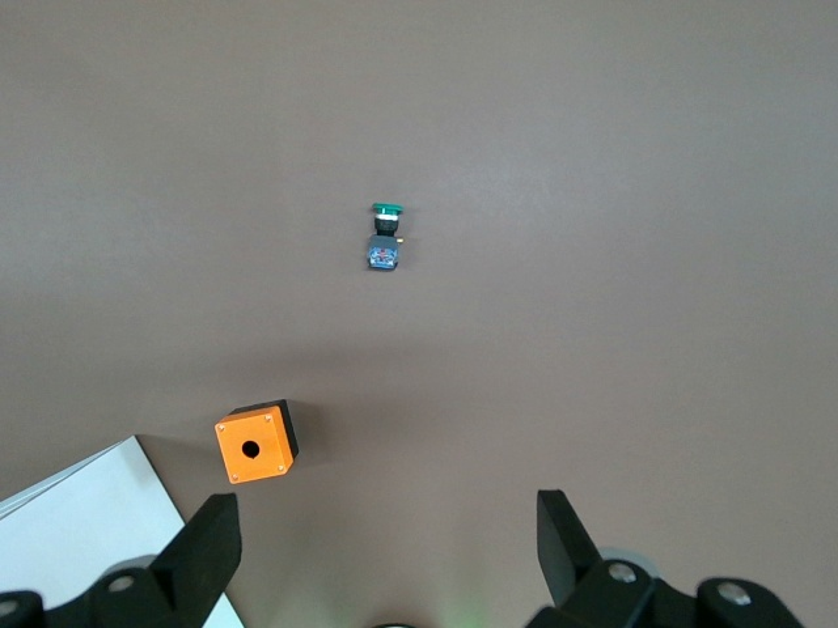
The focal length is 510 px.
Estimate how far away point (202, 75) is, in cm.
61.5
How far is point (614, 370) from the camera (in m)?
0.66
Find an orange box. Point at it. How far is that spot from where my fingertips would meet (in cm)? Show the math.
Where the fingertips would meet: pixel (388, 500), depth ≈ 16.4 cm
Orange box: pixel (257, 441), depth ≈ 60.9 cm
Ahead = object depth - fingertip depth = 60.9 - 16.4 = 44.5 cm
Right of the fingertips ≈ -18.8 cm
Down from the fingertips ≈ 9.2 cm
Total distance = sqrt(ahead^2 + right^2 + down^2) = sqrt(44.5^2 + (-18.8)^2 + 9.2^2) = 49.2 cm
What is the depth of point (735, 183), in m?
0.62
